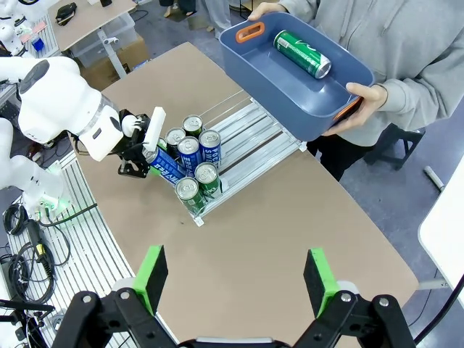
- In the robot's view, is the green can at column 187, row 188 narrower than 6.9 centimeters?
- yes
- Image-space vertical direction needed to move the blue bin at column 255, row 54 onto the blue-and-white can at column 189, row 145: up or down?
- down
- So if the blue bin at column 255, row 54 were to go to where the green can at column 187, row 188 is, what's that move in the camera's left/right, up/down and forward/back? Measure in centimeters.
- left by 15.3 centimeters; down by 31.6 centimeters; back by 0.6 centimeters
